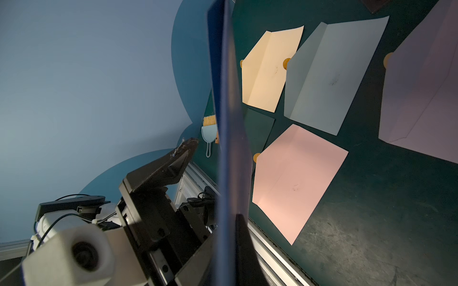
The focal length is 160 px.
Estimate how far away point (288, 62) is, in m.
0.370
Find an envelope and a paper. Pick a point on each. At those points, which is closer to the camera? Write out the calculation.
Envelope: at (263, 69), depth ≈ 49.6 cm
Paper: at (328, 64), depth ≈ 35.8 cm
Depths: 35.8 < 49.6
Closer: paper
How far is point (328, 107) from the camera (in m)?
0.344
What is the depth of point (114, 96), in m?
0.558
